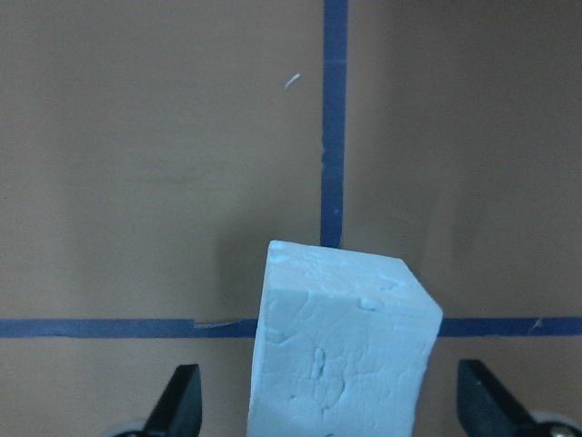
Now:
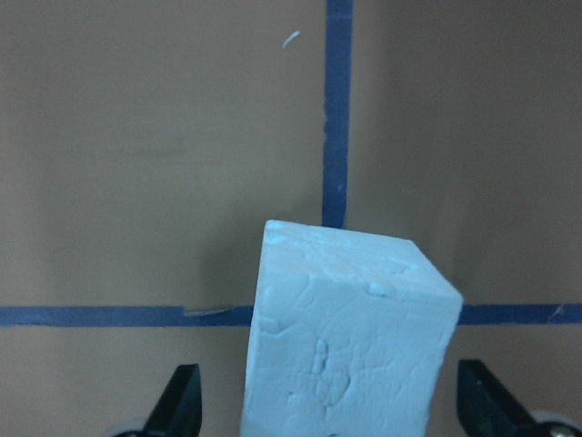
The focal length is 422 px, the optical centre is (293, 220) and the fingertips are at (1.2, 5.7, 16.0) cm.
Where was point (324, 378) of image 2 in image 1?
[321, 383]
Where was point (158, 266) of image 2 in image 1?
[171, 282]
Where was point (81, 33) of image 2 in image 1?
[106, 73]
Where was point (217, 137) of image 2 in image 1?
[226, 166]
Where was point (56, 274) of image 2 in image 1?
[78, 289]
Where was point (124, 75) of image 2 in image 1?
[144, 111]
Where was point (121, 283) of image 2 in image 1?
[137, 298]
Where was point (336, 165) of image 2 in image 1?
[332, 191]
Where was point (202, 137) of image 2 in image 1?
[212, 166]
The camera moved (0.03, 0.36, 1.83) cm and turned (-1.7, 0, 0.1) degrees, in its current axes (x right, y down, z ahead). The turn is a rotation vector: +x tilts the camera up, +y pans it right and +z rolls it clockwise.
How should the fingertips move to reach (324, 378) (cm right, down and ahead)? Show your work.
In image 1: (321, 383)
Lens distortion: small
With the camera's turn undone = (321, 383) rotated by (1.7, 0, -0.1) degrees = (321, 369)
Disparity in y = 369 − 378 = -9 px, too small to triangulate
Depth ≈ 12.7 cm
Right of the camera = (x − centre x) × depth ÷ focal length = (324 − 293) × 12.7 ÷ 422 = 0.9 cm
Down from the camera = (y − centre y) × depth ÷ focal length = (378 − 220) × 12.7 ÷ 422 = 4.8 cm
Offset = (right, down, depth) − fingertips = (0.9, 4.8, 12.7) − (1.2, 5.7, 16.0) = (-0.3, -0.9, -3.3) cm
Would the fingertips close on that exact spot? maybe
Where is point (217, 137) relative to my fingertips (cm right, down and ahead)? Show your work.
In image 1: (226, 166)
Lens distortion: small
With the camera's turn undone = (226, 166) rotated by (1.7, 0, -0.1) degrees = (226, 153)
Disparity in y = 153 − 137 = 16 px
Pixels from centre = 153 − 220 = -67 px
Depth = (focal length × move down − pixels from centre × move ahead) ÷ disparity = (422 × 0.36 − (-67) × 1.83) ÷ 16 = (151.92 − (-122.61)) ÷ 16 = 274.53 ÷ 16 = 17.2 cm
Right of the camera = (x − centre x) × depth ÷ focal length = (217 − 293) × 17.2 ÷ 422 = -3.1 cm
Down from the camera = (y − centre y) × depth ÷ focal length = (137 − 220) × 17.2 ÷ 422 = -3.4 cm
Offset = (right, down, depth) − fingertips = (-3.1, -3.4, 17.2) − (1.2, 5.7, 16.0) = (-4.3, -9.1, 1.2) cm
Would the fingertips close on that exact spot? no
